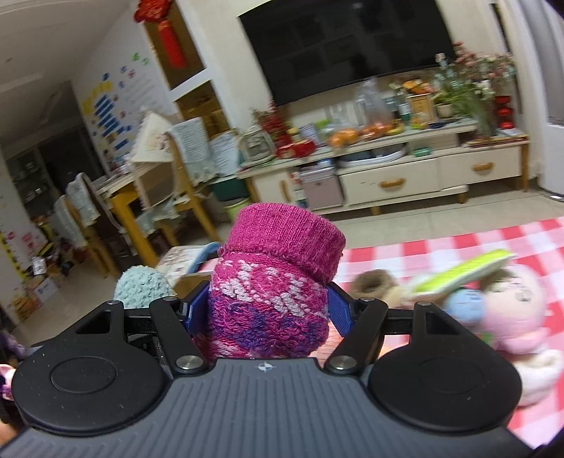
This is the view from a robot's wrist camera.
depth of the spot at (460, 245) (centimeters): 37
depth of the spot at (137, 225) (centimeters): 176
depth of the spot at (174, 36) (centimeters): 158
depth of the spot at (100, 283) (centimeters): 212
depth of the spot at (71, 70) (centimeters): 216
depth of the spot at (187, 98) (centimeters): 182
